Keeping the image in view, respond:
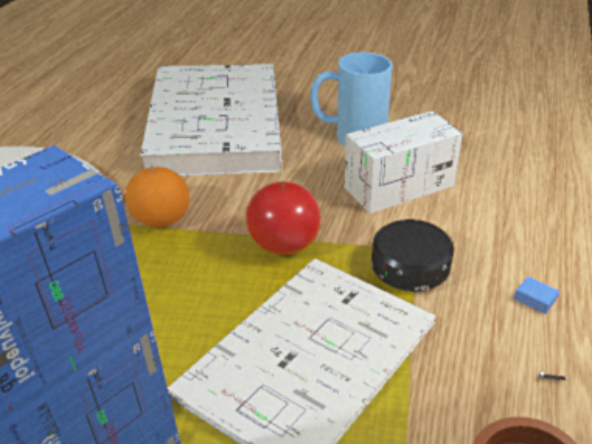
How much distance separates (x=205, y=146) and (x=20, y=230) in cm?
56.4

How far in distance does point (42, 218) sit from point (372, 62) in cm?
66.0

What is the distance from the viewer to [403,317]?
0.63m

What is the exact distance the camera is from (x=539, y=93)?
1.02m

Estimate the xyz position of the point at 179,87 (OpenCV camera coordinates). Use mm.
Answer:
(-161, -186, 968)

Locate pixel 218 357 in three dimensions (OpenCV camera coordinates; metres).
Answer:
(-0.069, 0.121, 0.593)

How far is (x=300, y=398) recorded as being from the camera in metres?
0.55

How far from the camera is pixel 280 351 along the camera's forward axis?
59.7 cm

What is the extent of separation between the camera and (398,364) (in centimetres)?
59.1

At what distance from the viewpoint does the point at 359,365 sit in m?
0.58

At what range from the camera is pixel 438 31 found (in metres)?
1.22

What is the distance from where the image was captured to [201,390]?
1.852 ft

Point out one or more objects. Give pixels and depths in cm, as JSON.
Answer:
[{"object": "book", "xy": [303, 367], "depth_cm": 58.1}, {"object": "box", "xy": [401, 160], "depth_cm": 75.5}, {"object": "can", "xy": [412, 255], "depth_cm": 66.0}]
